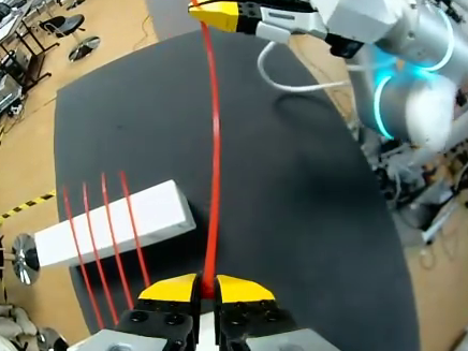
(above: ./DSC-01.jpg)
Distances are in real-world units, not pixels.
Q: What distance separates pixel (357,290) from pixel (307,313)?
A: 11.4 cm.
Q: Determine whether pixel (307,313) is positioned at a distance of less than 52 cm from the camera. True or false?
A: True.
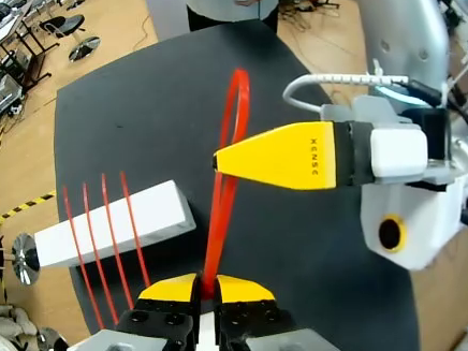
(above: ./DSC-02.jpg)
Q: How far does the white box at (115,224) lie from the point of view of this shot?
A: 29.0 cm.
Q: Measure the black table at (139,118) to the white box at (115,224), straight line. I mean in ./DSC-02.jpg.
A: 27.7 cm.
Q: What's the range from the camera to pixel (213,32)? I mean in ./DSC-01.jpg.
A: 57.9 cm.
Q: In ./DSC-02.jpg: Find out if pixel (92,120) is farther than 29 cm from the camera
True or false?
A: True.
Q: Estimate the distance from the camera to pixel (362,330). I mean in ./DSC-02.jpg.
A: 33.2 cm.
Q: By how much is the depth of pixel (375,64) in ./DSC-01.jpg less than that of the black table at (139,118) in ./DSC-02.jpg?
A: 25.2 cm.
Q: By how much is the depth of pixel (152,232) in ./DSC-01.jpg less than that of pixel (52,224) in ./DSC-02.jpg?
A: 83.9 cm.
